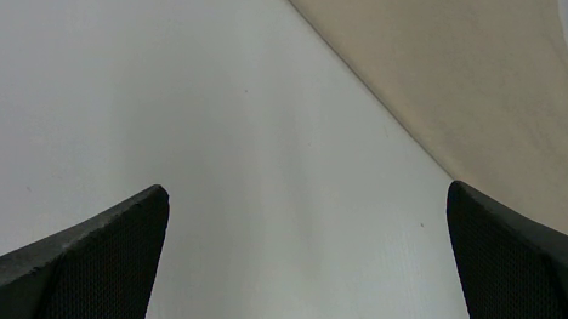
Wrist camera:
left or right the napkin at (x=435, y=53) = right
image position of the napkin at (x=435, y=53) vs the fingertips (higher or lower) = higher
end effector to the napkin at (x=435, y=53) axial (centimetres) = 32
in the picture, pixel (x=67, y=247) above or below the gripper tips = below
